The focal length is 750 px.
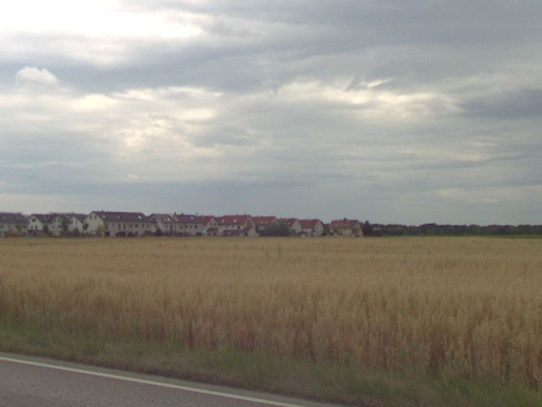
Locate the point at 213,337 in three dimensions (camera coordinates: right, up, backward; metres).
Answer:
(-0.76, -1.69, -9.75)

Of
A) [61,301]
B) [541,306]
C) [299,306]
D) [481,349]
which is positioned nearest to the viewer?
[481,349]

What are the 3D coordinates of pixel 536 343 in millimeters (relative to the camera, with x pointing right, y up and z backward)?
(2594, -1347, -7897)

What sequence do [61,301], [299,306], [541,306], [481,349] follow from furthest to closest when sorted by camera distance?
1. [61,301]
2. [299,306]
3. [541,306]
4. [481,349]

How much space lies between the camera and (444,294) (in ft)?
31.6

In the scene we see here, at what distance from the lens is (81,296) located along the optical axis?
445 inches

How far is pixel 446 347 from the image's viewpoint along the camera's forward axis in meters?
8.55

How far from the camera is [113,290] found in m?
11.4

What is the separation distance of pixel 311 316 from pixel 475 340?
218 cm

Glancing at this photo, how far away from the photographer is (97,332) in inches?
418

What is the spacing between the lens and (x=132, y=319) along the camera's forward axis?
10.2 meters

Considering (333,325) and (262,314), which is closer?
(333,325)

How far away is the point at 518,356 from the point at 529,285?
11.4ft

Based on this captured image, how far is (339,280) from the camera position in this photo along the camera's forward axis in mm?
12290

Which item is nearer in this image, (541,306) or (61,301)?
(541,306)

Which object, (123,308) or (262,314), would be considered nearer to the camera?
(262,314)

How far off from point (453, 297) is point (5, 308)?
7.35 m

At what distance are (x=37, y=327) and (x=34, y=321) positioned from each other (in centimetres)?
14

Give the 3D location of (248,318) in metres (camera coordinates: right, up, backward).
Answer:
(-0.31, -1.43, -9.75)

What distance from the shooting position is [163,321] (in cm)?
1014

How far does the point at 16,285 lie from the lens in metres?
12.8

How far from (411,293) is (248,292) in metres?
2.27

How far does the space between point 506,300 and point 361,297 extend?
5.76 ft
